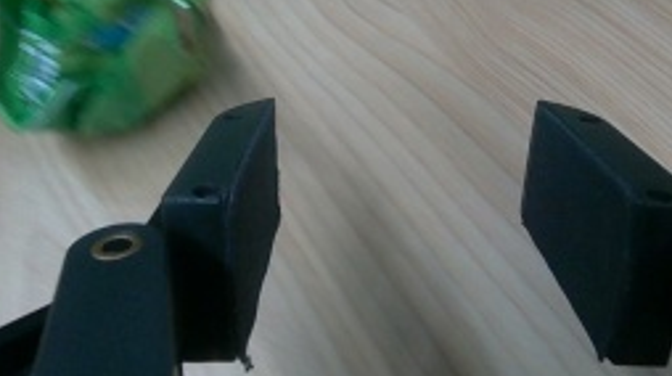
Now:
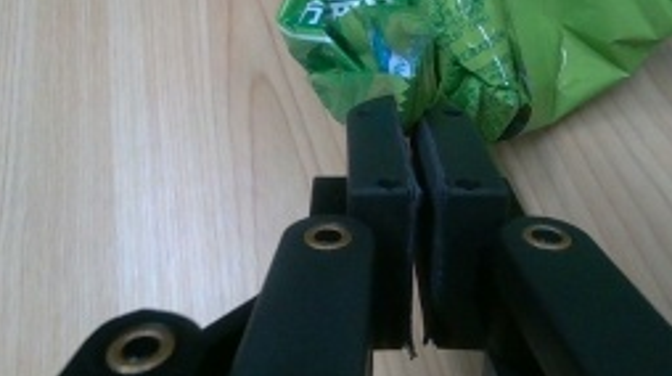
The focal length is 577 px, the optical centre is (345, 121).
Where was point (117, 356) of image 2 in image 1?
on the gripper
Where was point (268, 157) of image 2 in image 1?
[2, 159]
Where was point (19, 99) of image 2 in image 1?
out of view
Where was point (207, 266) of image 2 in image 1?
out of view
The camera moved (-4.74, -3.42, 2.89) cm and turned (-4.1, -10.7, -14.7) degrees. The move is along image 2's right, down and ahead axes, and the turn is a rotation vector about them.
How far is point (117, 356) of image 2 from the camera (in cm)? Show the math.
Same point in image 1: it moves with the camera, so can't triangulate
Depth ≈ 5.6 cm
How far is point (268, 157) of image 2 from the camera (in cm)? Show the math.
Same point in image 1: (2, 159)
Lens distortion: small
Corrected for the turn = (2, 159) rotated by (4.1, 10.7, 14.7) degrees = (139, 49)
Shift in x = 139 − 268 = -129 px
Pixels from centre = 139 − 345 = -206 px
Depth = (focal length × move right − pixels from centre × move ahead) / shift = (577 × (-4.74) − (-206) × 2.89) / (-129) = (-2734.98 − (-595.34)) / (-129) = -2139.64 / (-129) = 16.6 cm
